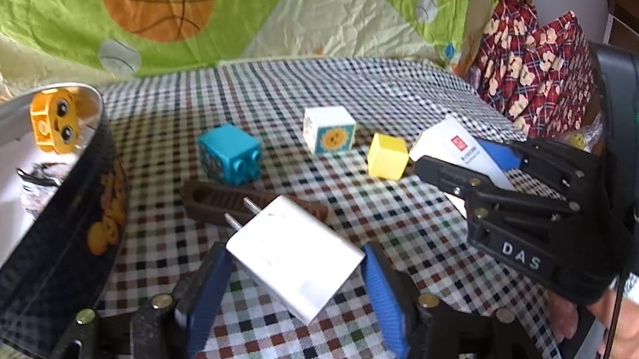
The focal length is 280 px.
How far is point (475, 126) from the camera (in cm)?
35.0
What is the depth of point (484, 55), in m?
0.571
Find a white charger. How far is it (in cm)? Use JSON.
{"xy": [289, 250], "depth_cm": 10.7}
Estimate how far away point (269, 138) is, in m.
0.259
